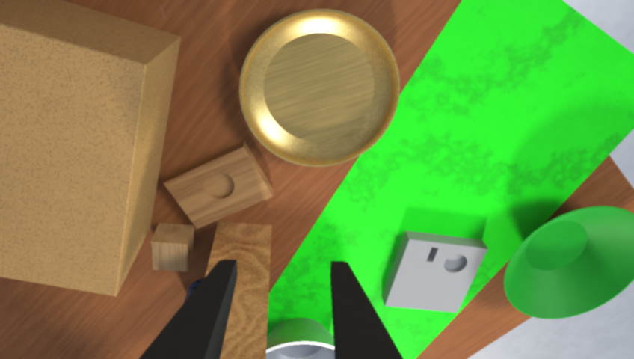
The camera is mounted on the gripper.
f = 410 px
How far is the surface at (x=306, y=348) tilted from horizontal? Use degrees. 0°
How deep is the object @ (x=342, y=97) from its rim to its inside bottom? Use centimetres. 1.4 cm
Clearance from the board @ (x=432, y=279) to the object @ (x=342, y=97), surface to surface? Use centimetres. 11.3 cm
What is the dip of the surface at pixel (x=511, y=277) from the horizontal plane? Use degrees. 42°
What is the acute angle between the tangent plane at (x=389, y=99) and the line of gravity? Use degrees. 49°
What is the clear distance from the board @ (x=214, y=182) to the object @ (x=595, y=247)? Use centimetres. 24.4 cm
